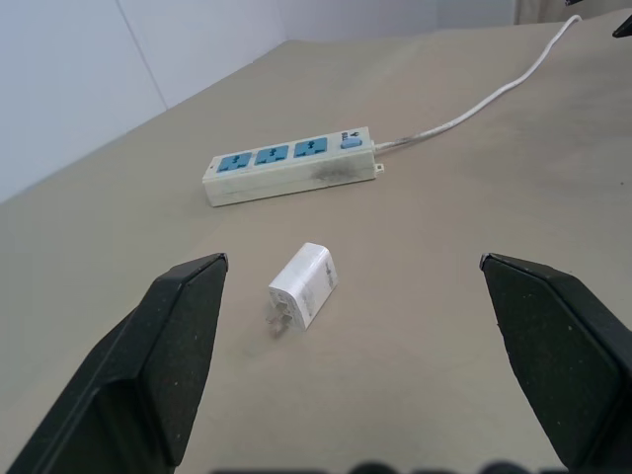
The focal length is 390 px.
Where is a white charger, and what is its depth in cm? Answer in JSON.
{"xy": [303, 284], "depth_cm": 23.8}
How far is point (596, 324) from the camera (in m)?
0.065
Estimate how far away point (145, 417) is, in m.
0.062
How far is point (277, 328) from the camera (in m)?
0.260
